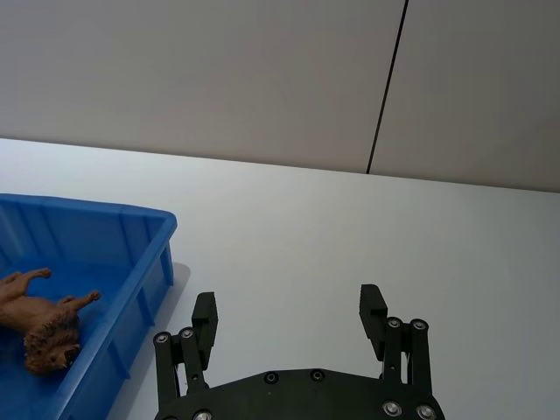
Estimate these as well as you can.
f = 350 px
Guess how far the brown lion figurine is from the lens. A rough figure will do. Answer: about 25 centimeters
